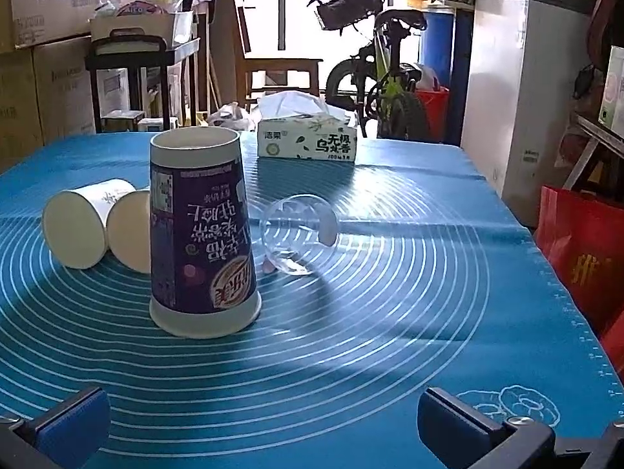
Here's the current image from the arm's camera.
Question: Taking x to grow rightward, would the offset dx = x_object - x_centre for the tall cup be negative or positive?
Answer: negative

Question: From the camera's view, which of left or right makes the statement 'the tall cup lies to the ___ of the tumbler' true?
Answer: left

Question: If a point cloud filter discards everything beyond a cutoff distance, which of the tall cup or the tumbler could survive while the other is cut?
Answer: the tall cup

